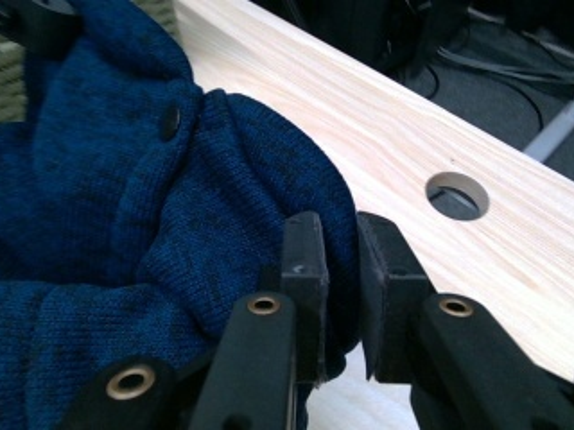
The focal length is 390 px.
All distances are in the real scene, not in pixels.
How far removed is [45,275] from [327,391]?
157mm

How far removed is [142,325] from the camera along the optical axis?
8.9 centimetres

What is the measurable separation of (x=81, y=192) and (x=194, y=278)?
45 millimetres

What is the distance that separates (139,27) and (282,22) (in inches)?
15.05

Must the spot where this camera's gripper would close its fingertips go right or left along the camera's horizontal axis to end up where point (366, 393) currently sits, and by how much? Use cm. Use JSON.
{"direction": "right", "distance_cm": 3.3}

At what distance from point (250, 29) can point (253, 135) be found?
0.398 meters

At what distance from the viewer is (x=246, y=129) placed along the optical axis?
0.104 meters

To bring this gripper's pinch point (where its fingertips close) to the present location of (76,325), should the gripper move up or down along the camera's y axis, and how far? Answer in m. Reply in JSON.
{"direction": "down", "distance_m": 0.018}

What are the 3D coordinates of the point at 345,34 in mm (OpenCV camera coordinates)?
(194, -599, 1285)

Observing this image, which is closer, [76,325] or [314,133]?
[76,325]

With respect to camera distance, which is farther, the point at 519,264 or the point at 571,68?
the point at 571,68

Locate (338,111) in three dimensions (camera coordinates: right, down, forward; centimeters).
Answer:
(4.8, -9.7, 36.4)

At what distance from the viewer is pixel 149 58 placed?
4.69 inches

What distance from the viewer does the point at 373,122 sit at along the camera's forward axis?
1.168 ft

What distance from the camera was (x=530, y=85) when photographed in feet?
5.152

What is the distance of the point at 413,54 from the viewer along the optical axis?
150.3cm

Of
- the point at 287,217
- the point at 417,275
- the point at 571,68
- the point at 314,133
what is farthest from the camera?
the point at 571,68

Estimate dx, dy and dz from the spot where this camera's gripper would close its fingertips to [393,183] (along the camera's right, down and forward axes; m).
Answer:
(0.074, -0.032, 0.200)

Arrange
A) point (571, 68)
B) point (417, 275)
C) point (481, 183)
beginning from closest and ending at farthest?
point (417, 275)
point (481, 183)
point (571, 68)

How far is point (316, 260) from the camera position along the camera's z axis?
7.5 cm

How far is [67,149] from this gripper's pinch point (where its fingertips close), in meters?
0.083

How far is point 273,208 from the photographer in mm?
99

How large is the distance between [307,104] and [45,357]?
0.324 metres

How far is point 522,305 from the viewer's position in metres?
0.250

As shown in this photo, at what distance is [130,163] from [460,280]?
0.753 ft

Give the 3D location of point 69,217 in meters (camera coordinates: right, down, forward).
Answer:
(-0.064, 0.001, 0.116)
